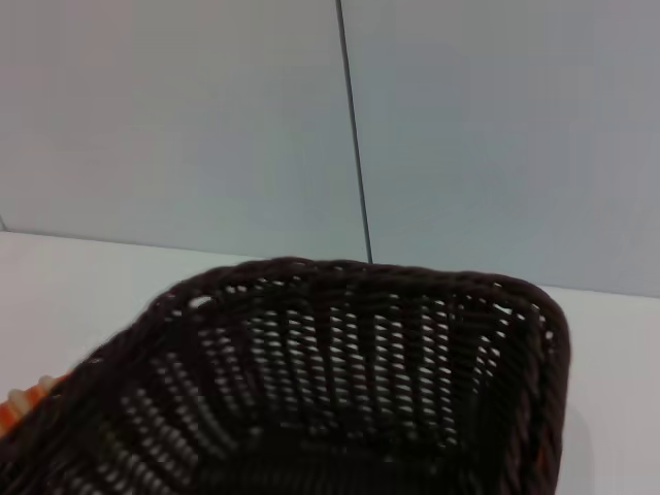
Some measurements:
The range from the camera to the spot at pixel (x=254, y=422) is 0.387 metres.
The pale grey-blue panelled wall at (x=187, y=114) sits 0.477 metres from the camera.
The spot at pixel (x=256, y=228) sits 0.517 metres from the camera.
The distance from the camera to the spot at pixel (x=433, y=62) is 0.384 metres.
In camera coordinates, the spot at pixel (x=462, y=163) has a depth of 0.414 metres.
